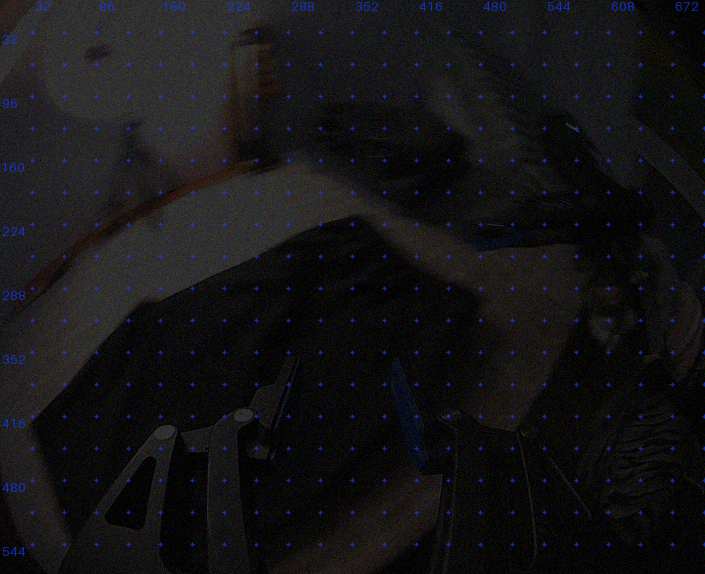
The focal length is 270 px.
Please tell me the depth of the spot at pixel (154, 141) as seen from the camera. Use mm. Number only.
351

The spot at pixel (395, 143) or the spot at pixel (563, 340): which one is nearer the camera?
spot at pixel (563, 340)

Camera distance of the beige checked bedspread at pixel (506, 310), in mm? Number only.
275

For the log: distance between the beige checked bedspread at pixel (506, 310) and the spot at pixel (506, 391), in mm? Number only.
104

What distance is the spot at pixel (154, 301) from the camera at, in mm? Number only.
225

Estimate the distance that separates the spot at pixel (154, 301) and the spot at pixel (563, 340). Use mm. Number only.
465

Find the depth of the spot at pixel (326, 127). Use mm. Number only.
380

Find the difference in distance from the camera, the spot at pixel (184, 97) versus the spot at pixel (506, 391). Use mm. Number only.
121

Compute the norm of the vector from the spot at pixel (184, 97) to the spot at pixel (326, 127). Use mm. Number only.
284

